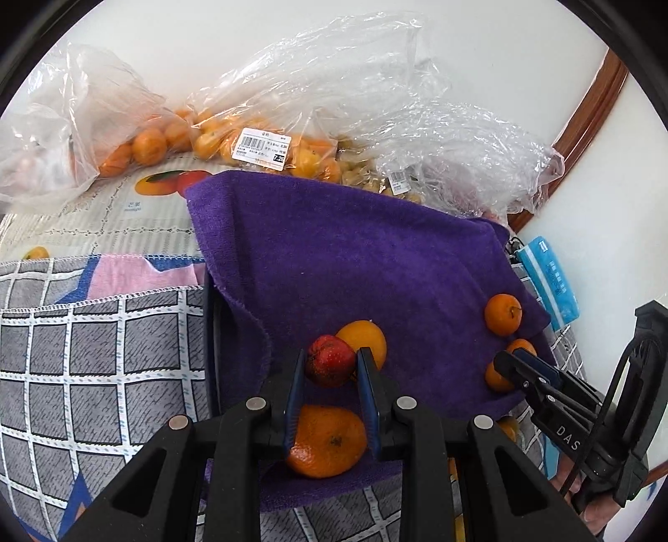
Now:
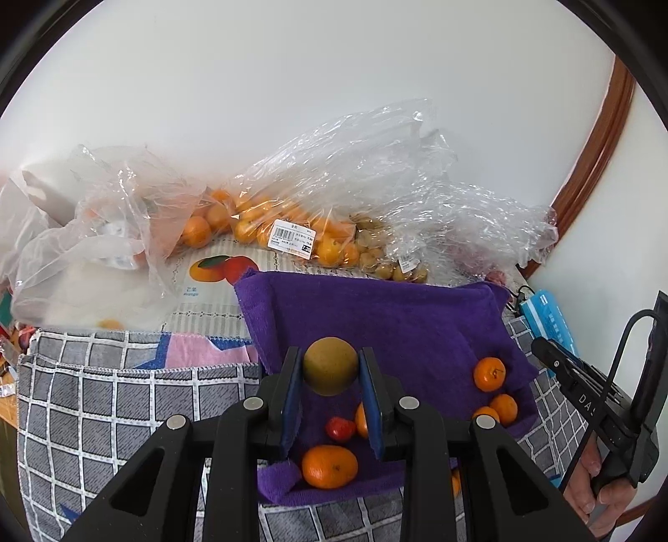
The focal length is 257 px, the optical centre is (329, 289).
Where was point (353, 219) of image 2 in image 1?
[334, 138]
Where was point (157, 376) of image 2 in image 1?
[76, 311]
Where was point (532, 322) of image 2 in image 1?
[531, 270]
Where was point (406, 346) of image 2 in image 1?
[406, 274]
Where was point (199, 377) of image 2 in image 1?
[127, 309]
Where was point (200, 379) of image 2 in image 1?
[128, 311]
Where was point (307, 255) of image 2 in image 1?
[280, 166]
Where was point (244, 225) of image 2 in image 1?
[206, 136]
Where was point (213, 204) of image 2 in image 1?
[172, 119]
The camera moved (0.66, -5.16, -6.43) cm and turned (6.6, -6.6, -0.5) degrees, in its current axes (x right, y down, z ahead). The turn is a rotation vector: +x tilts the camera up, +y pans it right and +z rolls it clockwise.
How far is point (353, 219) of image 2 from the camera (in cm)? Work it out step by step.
In image 1: (334, 138)
Lens distortion: too large to triangulate
Depth by eye: about 33.4 cm
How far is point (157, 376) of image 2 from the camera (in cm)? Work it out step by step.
In image 1: (76, 311)
Lens distortion: too large to triangulate
Depth by eye: about 17.9 cm
